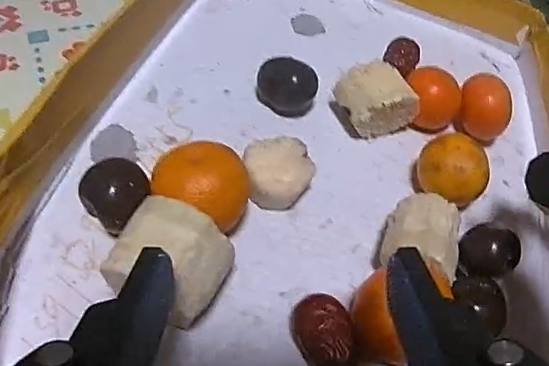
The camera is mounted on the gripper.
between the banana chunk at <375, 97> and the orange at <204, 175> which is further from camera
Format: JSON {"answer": "banana chunk"}
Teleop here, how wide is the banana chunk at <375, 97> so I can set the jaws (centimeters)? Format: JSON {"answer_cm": 3.2}
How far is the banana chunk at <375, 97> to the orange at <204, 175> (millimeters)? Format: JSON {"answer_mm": 93}
